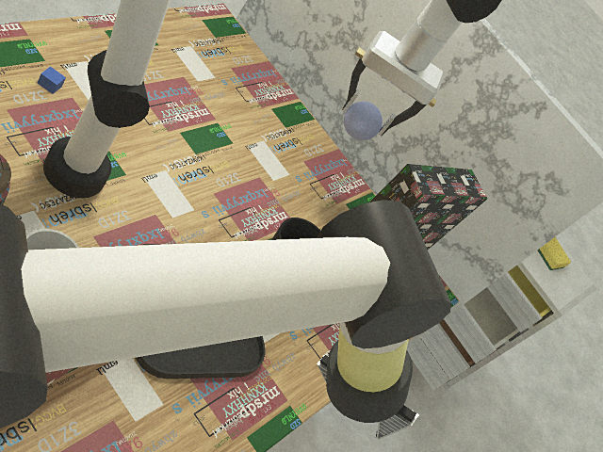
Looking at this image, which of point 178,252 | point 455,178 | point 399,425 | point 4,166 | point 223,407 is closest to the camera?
point 178,252

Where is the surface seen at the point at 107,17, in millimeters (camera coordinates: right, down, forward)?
(-321, -346, 1210)

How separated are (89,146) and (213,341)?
0.54m

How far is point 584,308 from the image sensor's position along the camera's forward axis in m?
2.67

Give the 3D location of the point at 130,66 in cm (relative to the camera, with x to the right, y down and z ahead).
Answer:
(-19.1, -17.9, 81.7)

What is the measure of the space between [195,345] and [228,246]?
6.5 centimetres

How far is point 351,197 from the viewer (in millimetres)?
1280

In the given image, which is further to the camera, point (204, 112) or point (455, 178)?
point (204, 112)

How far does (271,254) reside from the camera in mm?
476

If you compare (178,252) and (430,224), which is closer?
(178,252)

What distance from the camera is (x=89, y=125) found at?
892 mm

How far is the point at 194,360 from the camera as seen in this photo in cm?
91.6

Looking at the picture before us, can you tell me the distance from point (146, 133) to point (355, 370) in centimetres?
59.1

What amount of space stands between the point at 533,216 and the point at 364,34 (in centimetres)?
44.7

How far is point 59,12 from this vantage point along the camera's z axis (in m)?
2.09

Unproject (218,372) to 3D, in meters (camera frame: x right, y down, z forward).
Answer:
(-0.104, 0.183, 0.911)

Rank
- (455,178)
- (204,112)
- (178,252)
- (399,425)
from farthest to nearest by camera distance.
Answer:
(204,112)
(455,178)
(399,425)
(178,252)

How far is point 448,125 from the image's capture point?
4.207 ft

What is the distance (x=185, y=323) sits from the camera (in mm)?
417

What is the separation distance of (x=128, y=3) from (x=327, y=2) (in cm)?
67.7

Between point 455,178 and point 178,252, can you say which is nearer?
point 178,252

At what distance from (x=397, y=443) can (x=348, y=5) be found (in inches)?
42.77

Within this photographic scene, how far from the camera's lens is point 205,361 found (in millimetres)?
924
